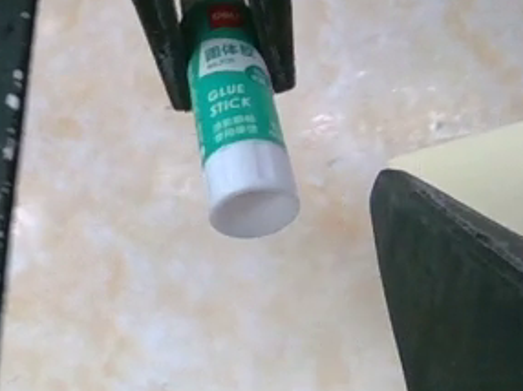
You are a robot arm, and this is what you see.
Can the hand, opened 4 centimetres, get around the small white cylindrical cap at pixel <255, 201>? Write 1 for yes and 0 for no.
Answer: 1
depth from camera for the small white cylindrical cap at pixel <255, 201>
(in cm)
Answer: 16.3 centimetres
